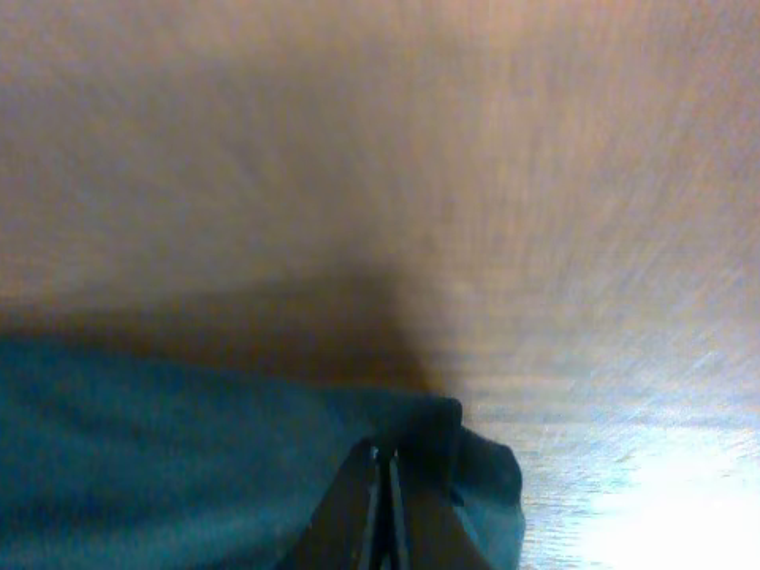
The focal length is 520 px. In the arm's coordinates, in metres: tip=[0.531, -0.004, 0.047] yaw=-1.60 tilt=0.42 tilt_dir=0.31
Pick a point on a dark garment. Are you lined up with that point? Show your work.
Dark garment: pixel (76, 459)
Spot straight below the gripper: (408, 406)
Offset right in the picture ≈ -0.104 m
Offset up in the picture ≈ -0.023 m
Picture right, in the arm's axes = (cos(yaw), sin(yaw)) = (cos(-1.60), sin(-1.60)) = (-0.029, -1.000)
Picture up, in the arm's axes = (-sin(yaw), cos(yaw)) = (1.000, -0.029)
Move = offset right × picture right + offset up × picture up = -0.104 × (-0.029, -1.000) + (-0.023) × (1.000, -0.029) = (-0.020, 0.105) m
Target = tip + move = (0.531, -0.004) + (-0.020, 0.105) = (0.511, 0.101) m
Length of the move = √((-0.020)² + 0.105²) = 0.107 m
Lined up (within 0.02 m)? 0.107 ≥ 0.02, so no
